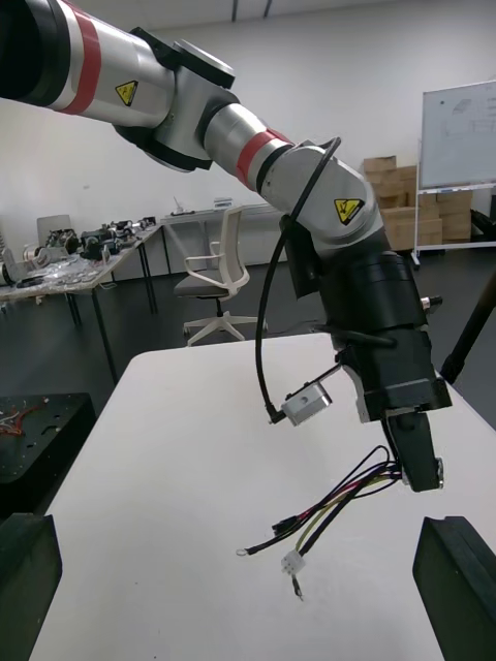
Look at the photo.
Judge whether the surface at (349, 76) lies more than 9.3 m away from the camera. Yes or no?
no
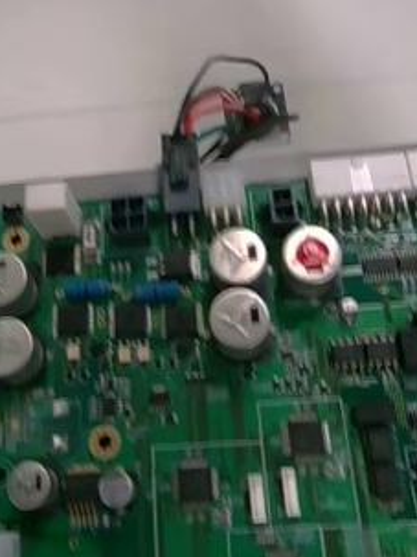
Judge whether the surface at (39, 394) lies more than 0.12 m away from the camera. Yes or no?
yes
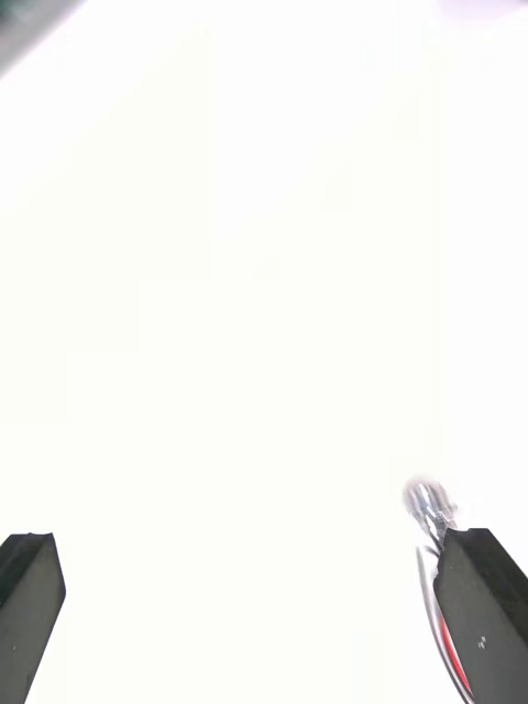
Judge whether the surface at (133, 289) lies more than 0.9 m away from the camera. Yes or no?
no
